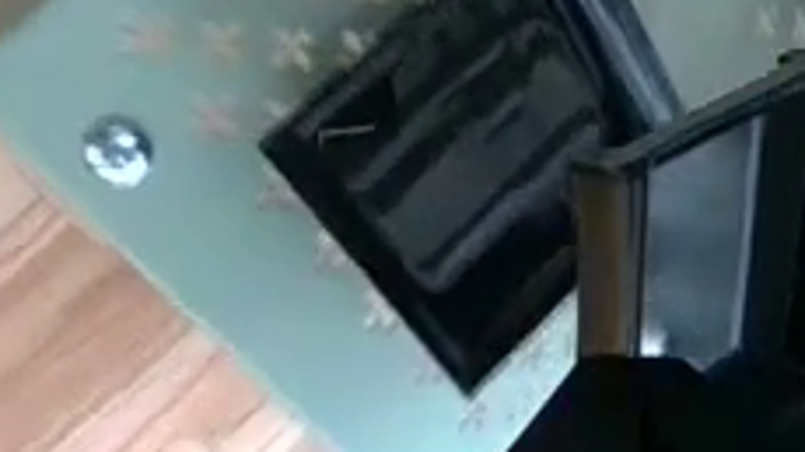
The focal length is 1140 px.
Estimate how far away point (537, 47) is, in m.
0.185
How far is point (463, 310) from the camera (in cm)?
18.8
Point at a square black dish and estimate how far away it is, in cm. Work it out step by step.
Position in the image: (509, 78)
Edge pixels: (361, 265), (643, 29)
Size in the image = sqrt((643 - 361)^2 + (265 - 29)^2) = 368 px
Physical size ≈ 6.3 cm
Distance = focal length * physical size / size in the image = 1140 * 6.3 / 368 = 19.5 cm
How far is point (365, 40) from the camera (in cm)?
17.8
